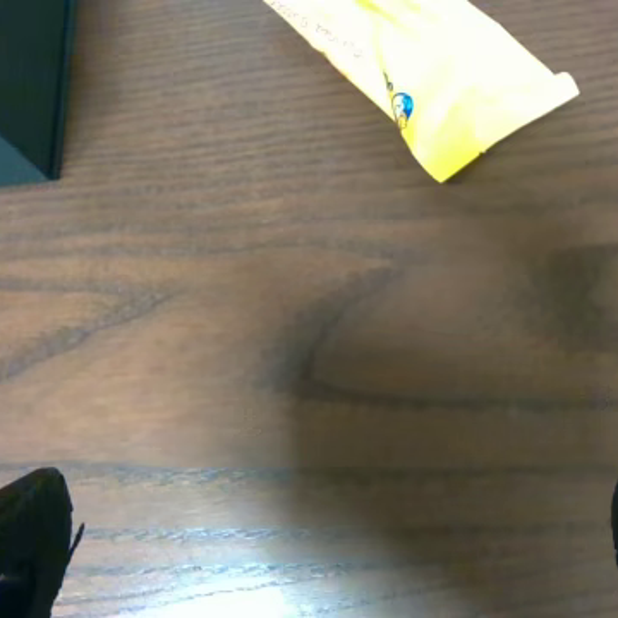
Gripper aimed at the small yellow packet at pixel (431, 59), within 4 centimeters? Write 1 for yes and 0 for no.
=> 0
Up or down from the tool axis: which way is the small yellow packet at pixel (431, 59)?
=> up
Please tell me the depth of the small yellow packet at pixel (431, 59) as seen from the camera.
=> approx. 18.9 centimeters
